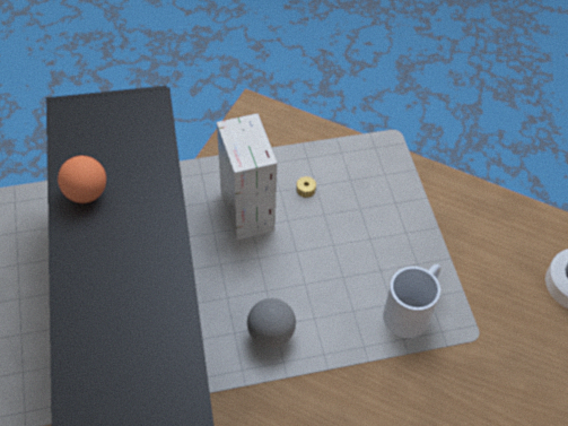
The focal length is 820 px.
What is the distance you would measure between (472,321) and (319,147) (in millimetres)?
395

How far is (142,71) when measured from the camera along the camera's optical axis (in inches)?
95.07

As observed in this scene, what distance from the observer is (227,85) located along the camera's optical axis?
239.4 centimetres

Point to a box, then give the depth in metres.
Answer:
(247, 175), 1.151 metres

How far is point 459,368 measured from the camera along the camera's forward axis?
3.809ft

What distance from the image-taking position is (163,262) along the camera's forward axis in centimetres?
97.6

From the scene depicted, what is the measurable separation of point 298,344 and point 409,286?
7.17 inches

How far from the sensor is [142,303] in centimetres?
94.4

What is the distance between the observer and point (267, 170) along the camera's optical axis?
115.4 cm

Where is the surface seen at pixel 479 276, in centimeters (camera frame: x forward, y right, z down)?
(125.2, 30.0, 9.7)

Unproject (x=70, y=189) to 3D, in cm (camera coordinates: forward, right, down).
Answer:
(98.5, -25.4, -2.8)

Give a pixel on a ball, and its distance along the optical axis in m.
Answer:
(271,322), 1.120 m

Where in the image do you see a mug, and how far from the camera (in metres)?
(412, 294), 1.210 metres

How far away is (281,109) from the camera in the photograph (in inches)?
56.70

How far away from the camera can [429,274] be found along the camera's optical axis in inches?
45.23

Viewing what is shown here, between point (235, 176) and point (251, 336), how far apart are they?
22.3 centimetres
